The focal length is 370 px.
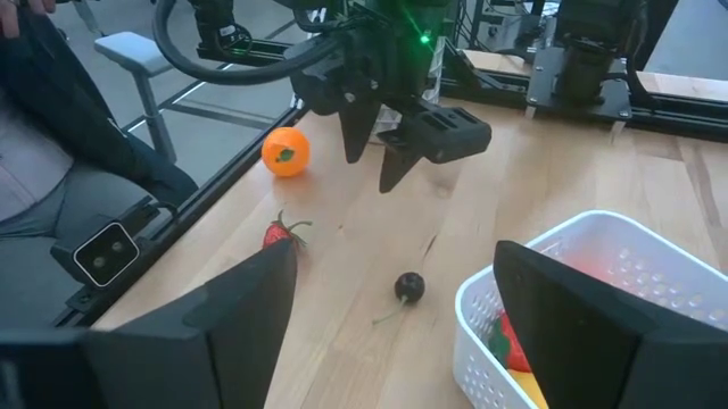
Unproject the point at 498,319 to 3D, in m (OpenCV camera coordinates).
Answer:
(0.093, 0.081, 0.250)

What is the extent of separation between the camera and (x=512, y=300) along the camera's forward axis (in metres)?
0.096

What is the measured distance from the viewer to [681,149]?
0.444m

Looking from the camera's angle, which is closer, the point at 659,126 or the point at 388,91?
the point at 388,91

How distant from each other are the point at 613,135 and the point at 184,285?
0.529 metres

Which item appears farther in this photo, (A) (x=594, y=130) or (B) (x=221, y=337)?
(A) (x=594, y=130)

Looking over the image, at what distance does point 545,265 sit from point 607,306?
0.80 inches

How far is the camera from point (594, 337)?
69 millimetres

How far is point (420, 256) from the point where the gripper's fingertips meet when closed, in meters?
0.236

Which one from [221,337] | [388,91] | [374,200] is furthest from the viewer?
[374,200]

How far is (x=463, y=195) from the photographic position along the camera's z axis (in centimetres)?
39.7

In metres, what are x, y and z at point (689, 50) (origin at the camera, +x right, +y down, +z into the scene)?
(2.273, -1.051, 2.528)

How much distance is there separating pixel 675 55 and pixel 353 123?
3.186m

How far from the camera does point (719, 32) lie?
107.78 inches

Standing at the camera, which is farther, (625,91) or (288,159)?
(625,91)

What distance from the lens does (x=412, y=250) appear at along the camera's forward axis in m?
0.344

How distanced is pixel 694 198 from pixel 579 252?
0.225 metres

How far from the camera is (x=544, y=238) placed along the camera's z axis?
0.237 m

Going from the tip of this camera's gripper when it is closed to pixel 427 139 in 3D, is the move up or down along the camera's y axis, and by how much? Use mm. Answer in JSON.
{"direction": "up", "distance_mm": 60}

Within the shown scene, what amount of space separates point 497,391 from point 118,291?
311mm

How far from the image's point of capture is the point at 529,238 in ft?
1.150

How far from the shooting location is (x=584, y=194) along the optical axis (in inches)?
15.41

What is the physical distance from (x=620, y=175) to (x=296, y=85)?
37.6cm

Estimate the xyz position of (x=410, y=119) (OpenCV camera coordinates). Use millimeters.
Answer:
(33, -57, 258)

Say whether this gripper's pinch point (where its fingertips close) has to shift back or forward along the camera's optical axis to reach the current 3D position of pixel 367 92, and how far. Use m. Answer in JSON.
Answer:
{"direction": "forward", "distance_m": 0.143}

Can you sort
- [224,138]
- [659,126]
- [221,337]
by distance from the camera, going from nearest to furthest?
[221,337] → [659,126] → [224,138]

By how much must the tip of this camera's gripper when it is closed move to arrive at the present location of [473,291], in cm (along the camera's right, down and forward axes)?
(5.6, 3.5, 11.0)
